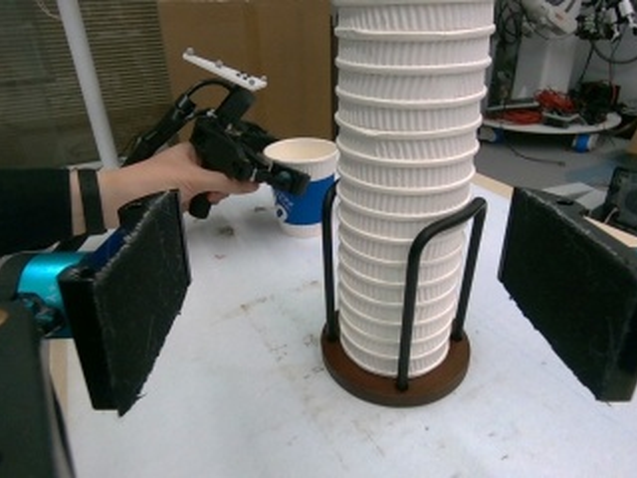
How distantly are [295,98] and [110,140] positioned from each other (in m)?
0.913

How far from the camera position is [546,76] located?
9.329ft

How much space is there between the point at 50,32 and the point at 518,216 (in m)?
2.775

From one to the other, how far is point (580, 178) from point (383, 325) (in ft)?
8.121

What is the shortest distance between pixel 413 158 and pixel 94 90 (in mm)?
2098

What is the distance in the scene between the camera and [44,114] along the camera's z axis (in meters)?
2.340

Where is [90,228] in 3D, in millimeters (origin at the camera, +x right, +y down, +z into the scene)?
(-210, -10, 393)

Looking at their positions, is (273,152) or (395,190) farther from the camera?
(273,152)

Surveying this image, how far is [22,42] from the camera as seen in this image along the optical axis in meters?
2.169

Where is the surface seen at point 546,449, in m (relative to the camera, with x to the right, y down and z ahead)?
(0.132, 0.121, 0.251)

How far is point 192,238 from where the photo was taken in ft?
1.604

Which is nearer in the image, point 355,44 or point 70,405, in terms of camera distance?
point 355,44

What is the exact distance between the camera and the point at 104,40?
2.321m

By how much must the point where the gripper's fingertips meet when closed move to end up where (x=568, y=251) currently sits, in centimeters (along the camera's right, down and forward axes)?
(4.4, -0.4, -2.5)

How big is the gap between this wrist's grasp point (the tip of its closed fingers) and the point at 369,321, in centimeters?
16.5

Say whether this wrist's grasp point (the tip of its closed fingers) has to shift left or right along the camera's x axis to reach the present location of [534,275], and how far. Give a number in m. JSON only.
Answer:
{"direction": "right", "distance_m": 0.043}

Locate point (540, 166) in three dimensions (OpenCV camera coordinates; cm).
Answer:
(126.9, -41.6, 248.9)

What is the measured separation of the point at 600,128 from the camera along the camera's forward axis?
2.678 m

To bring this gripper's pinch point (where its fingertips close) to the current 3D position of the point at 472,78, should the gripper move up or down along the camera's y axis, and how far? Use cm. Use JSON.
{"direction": "up", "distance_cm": 8.3}

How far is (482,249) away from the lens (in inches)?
17.56

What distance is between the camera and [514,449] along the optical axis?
251mm

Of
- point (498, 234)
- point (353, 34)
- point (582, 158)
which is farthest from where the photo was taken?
point (582, 158)

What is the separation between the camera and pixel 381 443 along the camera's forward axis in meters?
0.257

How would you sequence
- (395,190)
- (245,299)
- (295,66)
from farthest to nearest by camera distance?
1. (295,66)
2. (245,299)
3. (395,190)

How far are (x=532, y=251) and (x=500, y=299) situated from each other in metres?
0.297

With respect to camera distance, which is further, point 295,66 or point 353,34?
point 295,66

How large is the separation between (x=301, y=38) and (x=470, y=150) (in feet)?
6.497
